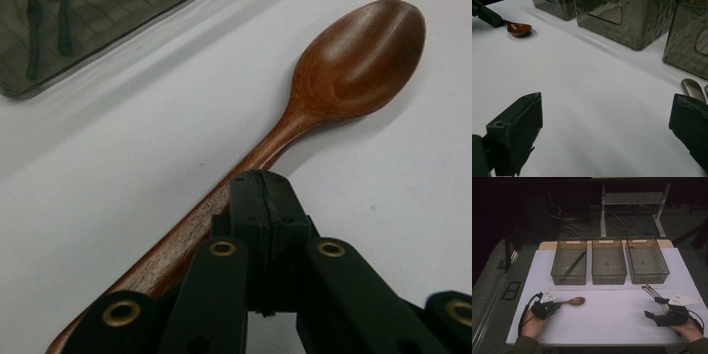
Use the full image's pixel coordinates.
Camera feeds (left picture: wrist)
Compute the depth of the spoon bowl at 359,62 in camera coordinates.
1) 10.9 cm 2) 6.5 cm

1)

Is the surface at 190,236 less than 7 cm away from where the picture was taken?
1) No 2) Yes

1)

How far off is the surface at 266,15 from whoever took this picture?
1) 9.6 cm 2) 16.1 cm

2)

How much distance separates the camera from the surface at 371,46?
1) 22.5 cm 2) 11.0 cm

2)

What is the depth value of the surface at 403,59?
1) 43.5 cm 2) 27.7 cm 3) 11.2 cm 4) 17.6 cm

3)

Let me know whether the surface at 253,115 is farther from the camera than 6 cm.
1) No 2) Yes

2)

